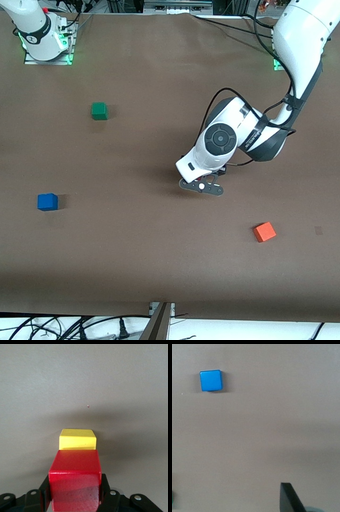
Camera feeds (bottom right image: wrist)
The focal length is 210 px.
**In the real world, how wide is the blue cube located at (211, 379)? (Unit: inches)**
2.2 inches

**distance camera the blue cube located at (211, 379)
(Unit: inches)**
20.1 inches

